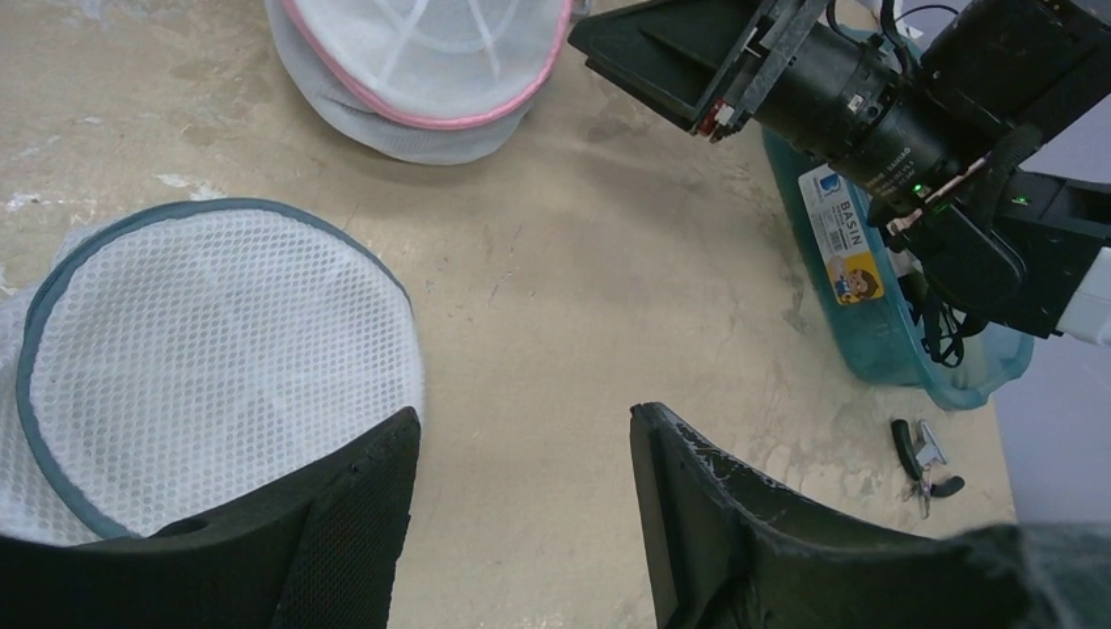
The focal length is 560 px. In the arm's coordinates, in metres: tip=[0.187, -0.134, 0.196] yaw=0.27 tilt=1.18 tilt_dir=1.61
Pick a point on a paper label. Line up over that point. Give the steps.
Paper label: at (839, 228)
Spot straight below the gripper: (378, 452)
Offset right in the image ≈ 0.363 m
Offset up in the image ≈ 0.197 m
Image right, in the arm's axes = (cos(yaw), sin(yaw)) = (cos(0.27), sin(0.27)) = (0.964, 0.267)
Image up, in the arm's axes = (-sin(yaw), cos(yaw)) = (-0.267, 0.964)
Move = offset right × image right + offset up × image up = 0.363 × (0.964, 0.267) + 0.197 × (-0.267, 0.964) = (0.297, 0.287) m
Target = tip + move = (0.187, -0.134) + (0.297, 0.287) = (0.484, 0.153) m
Distance to move = √(0.297² + 0.287²) = 0.413 m
Lined up before moving (within 0.02 m)? 0.413 ≥ 0.02, so no
